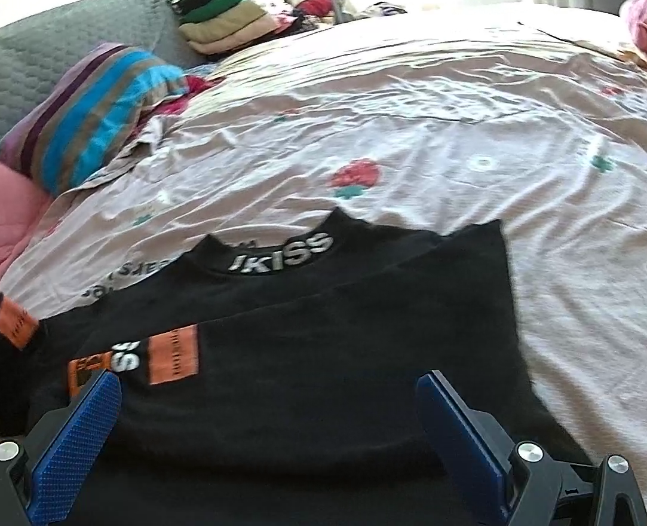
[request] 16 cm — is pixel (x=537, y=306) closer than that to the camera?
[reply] No
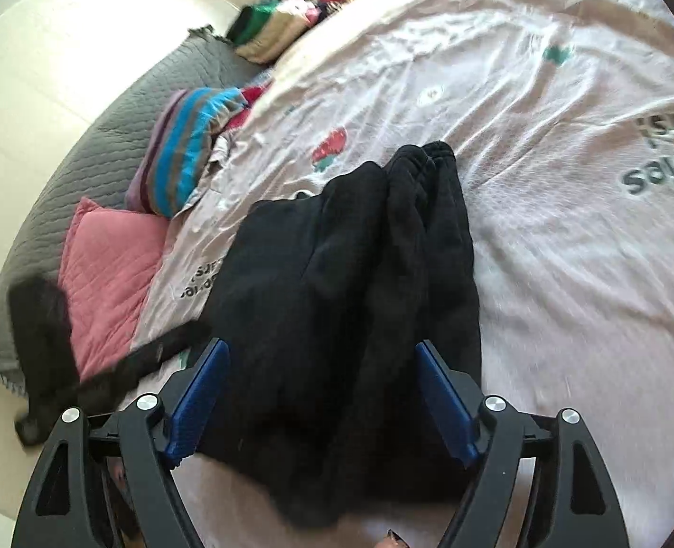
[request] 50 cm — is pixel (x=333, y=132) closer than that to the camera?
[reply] Yes
